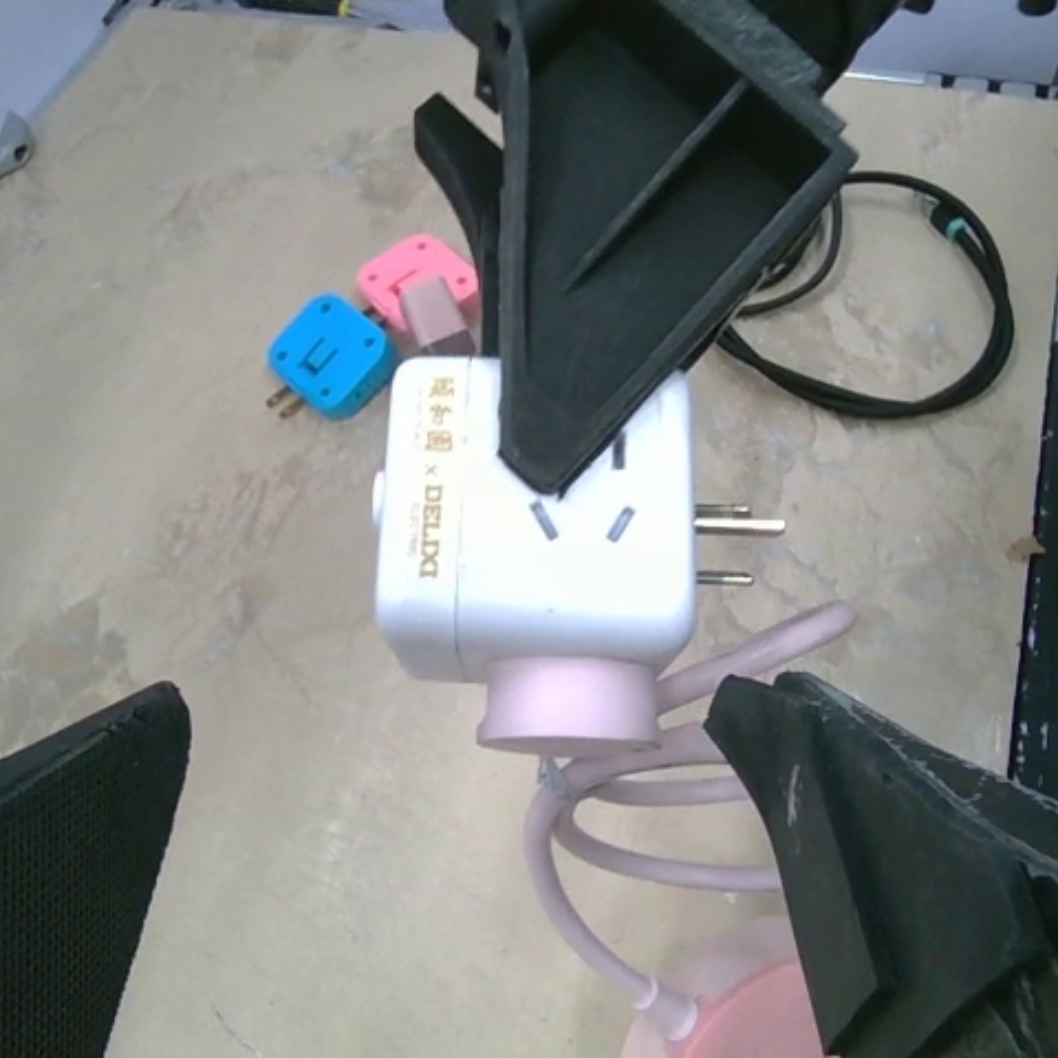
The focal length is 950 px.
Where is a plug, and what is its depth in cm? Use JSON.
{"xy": [336, 353], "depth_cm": 51.8}
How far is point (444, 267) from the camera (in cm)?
54.7
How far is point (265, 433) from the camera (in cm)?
52.2
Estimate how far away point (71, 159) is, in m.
0.670
